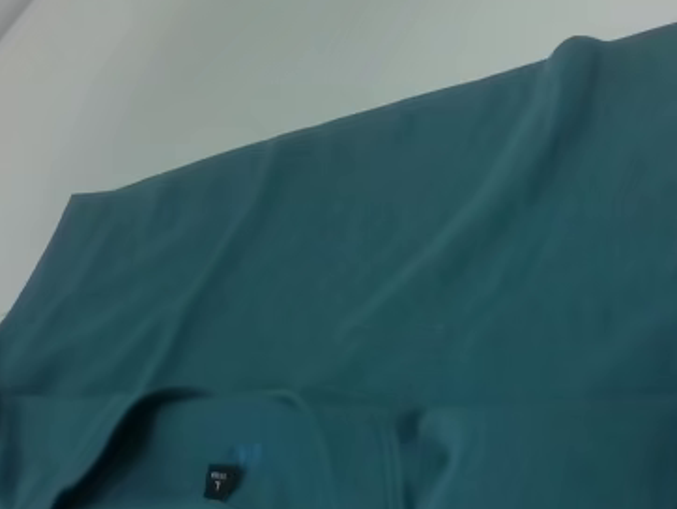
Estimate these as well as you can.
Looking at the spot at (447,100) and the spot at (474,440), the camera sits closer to the spot at (474,440).
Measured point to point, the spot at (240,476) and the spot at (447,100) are 23.3 centimeters apart.
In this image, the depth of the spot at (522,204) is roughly 47.5 centimeters.
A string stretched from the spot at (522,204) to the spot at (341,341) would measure 9.5 centimeters.
